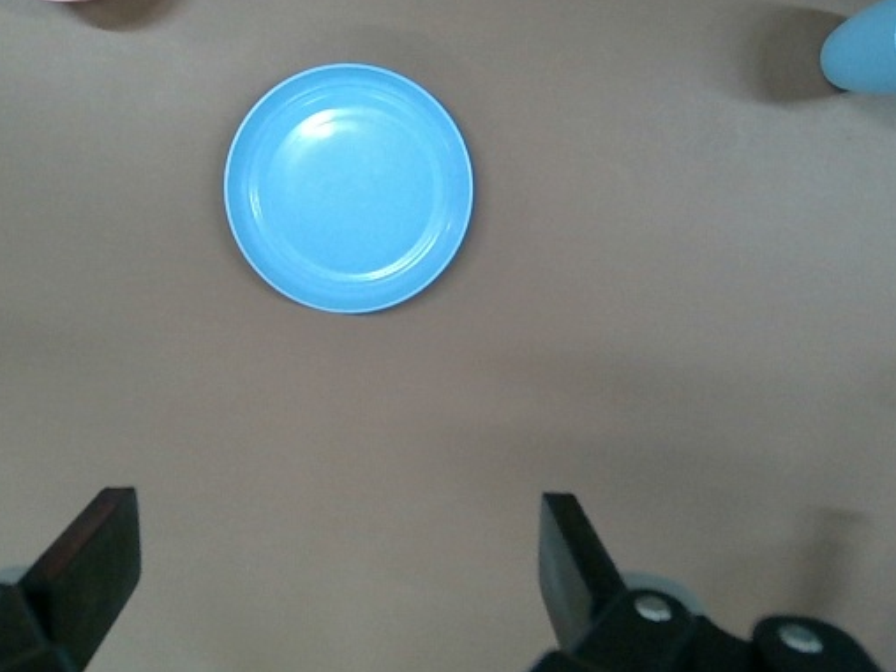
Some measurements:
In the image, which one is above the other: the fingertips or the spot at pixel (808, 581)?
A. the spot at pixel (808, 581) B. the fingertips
B.
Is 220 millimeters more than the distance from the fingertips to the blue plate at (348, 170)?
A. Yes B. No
B.
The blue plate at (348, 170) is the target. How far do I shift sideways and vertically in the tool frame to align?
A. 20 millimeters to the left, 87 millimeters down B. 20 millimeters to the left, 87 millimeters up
B.
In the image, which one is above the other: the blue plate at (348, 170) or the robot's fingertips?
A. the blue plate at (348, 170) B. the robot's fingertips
A.
